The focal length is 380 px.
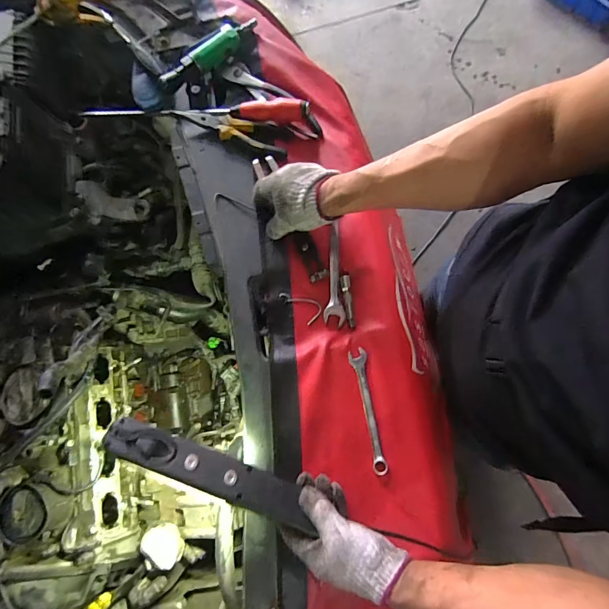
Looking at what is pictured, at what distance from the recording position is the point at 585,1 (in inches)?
63.29

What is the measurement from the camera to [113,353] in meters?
0.804

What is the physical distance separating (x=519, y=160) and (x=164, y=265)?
0.708 metres

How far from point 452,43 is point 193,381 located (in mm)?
1839

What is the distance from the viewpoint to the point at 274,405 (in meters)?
0.522

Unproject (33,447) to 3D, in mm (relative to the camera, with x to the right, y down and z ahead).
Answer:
(-438, 231, 618)

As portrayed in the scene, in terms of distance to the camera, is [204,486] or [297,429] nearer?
[204,486]

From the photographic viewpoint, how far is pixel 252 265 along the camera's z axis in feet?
1.863

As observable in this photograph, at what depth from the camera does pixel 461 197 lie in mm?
415

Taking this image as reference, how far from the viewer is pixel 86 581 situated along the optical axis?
0.598 metres

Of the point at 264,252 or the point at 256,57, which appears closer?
the point at 264,252

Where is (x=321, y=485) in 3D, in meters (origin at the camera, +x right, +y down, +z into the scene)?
(0.022, 0.229, 0.485)

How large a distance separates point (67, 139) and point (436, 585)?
91.5cm

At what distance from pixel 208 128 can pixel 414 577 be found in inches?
25.94

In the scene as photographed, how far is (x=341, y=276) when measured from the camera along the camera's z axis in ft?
1.845

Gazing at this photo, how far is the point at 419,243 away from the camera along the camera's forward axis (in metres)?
1.456

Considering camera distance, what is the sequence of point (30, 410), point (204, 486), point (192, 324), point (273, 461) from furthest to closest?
point (192, 324) > point (30, 410) > point (273, 461) > point (204, 486)

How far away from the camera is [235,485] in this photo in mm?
447

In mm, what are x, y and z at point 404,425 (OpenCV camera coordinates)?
(137, 166, 523)

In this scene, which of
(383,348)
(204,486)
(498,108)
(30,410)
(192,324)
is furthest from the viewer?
(192,324)

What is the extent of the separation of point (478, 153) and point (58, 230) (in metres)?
0.783

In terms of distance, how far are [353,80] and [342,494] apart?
1.766m

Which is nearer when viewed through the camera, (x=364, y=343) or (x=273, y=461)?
(x=273, y=461)
